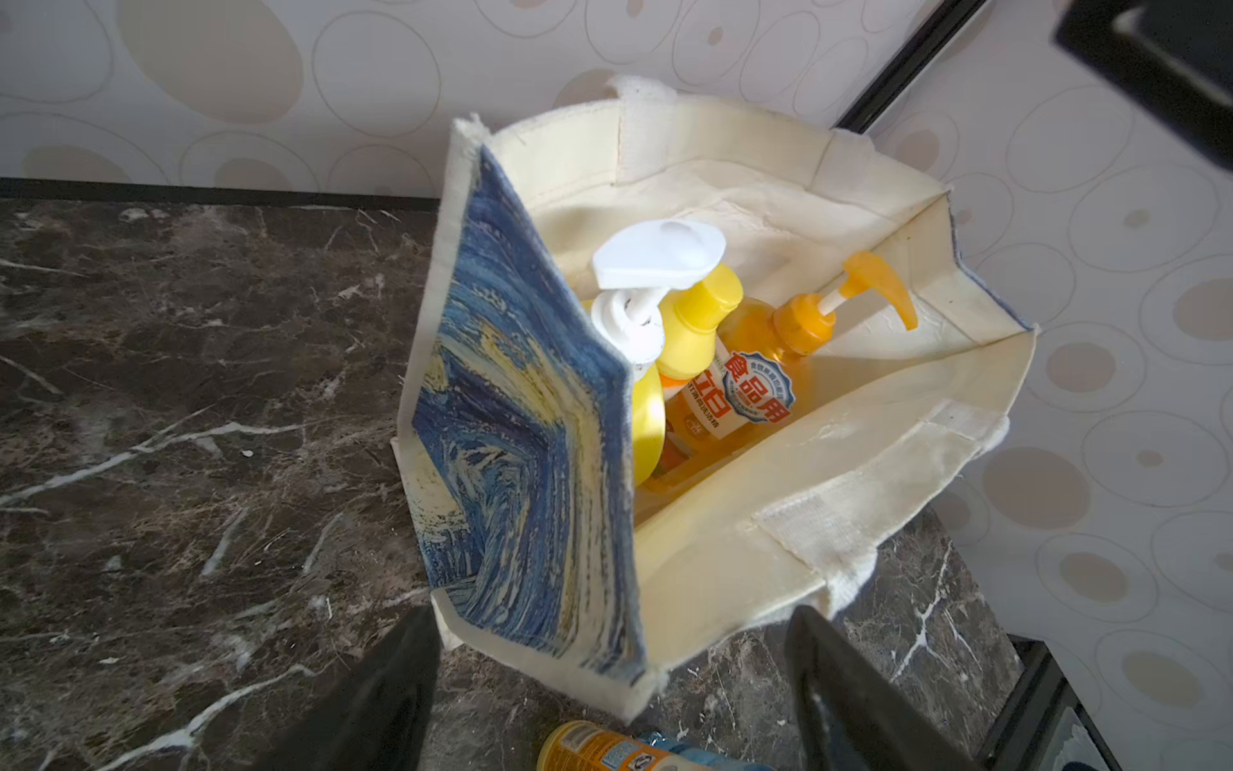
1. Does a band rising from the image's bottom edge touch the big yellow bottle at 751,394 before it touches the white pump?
yes
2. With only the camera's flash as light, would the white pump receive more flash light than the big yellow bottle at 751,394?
yes
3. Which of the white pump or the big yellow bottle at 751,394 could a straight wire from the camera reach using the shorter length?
the white pump
